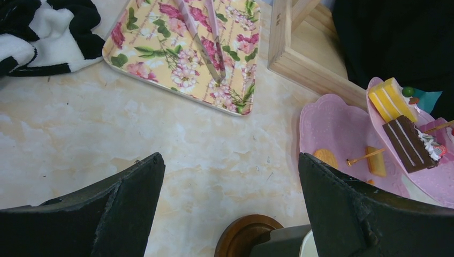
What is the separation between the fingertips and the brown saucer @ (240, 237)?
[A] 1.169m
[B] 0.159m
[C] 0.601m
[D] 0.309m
B
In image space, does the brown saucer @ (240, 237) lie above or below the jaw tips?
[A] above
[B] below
B
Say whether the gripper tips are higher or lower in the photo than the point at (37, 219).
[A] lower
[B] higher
B
